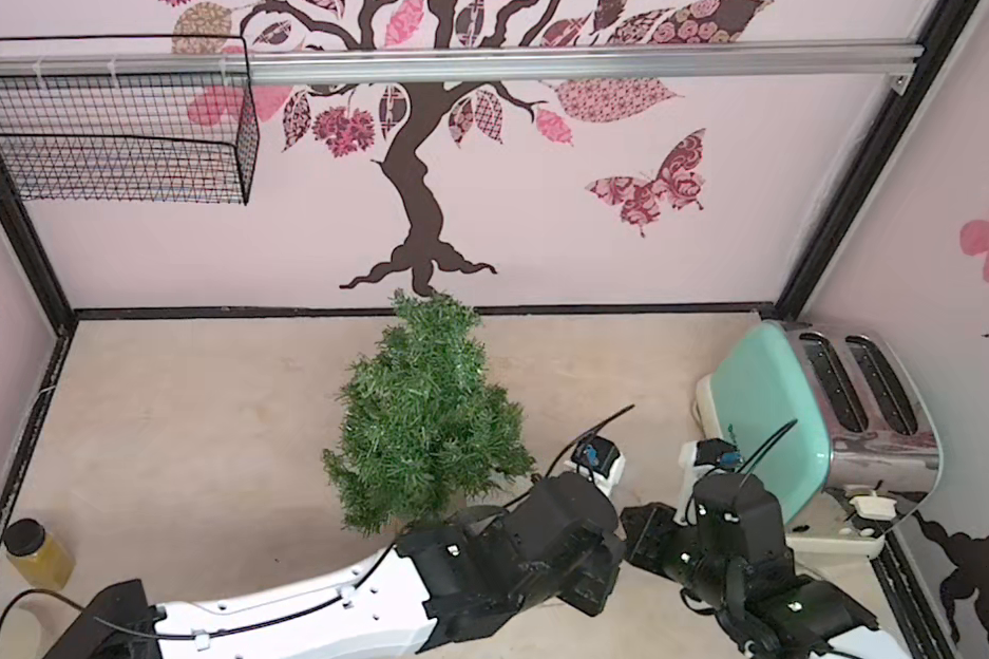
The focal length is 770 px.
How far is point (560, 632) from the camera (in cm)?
90.0
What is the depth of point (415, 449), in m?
0.746
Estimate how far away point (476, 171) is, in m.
1.108
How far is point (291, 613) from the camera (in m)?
0.477
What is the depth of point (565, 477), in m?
0.576
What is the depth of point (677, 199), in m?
1.158
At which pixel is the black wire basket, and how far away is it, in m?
(205, 144), 0.839 m
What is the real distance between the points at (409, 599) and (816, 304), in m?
1.018
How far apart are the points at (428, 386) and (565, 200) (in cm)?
54.0
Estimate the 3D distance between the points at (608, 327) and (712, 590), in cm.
60.0
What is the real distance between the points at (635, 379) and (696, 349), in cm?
11.9
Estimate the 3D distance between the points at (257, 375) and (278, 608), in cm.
72.0
